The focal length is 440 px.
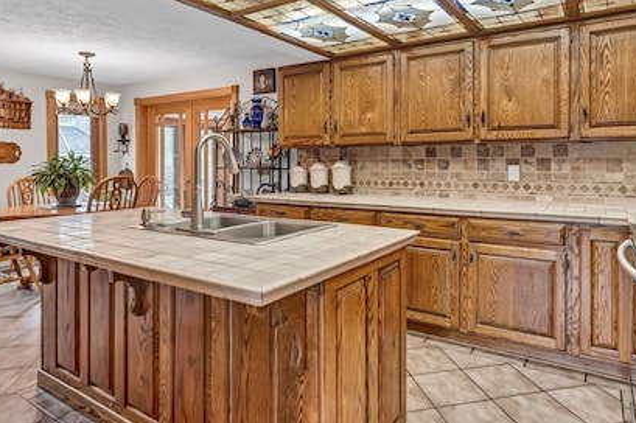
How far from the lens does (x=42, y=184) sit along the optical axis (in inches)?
155

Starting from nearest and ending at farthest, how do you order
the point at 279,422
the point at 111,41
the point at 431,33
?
the point at 279,422, the point at 431,33, the point at 111,41

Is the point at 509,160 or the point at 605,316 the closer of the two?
the point at 605,316

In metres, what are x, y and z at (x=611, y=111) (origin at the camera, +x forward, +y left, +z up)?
(2.56, -1.80, 0.62)

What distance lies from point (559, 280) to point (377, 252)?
1540 millimetres

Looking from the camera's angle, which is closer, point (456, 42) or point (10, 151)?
point (456, 42)

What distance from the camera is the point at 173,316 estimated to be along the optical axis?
5.60 ft

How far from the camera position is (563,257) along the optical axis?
2.47 meters

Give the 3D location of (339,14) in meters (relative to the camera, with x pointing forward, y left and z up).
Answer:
(2.69, -0.14, 1.27)

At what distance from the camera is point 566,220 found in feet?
7.94

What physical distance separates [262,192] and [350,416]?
3065 mm

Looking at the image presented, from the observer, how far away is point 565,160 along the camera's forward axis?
9.78 feet

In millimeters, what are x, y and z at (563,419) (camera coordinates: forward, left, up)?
(2091, -1143, -952)

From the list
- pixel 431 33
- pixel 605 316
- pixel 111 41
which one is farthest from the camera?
pixel 111 41

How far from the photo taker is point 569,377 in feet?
8.15

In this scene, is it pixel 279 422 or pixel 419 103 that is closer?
pixel 279 422

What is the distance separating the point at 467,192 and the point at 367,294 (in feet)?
6.89

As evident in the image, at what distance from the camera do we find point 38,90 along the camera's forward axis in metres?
5.14

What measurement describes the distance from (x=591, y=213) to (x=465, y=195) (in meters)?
1.04

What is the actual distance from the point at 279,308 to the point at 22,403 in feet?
5.73

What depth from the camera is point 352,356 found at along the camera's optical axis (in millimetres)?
1499

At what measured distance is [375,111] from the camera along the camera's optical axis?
344 cm

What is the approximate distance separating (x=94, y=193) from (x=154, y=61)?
1629 millimetres
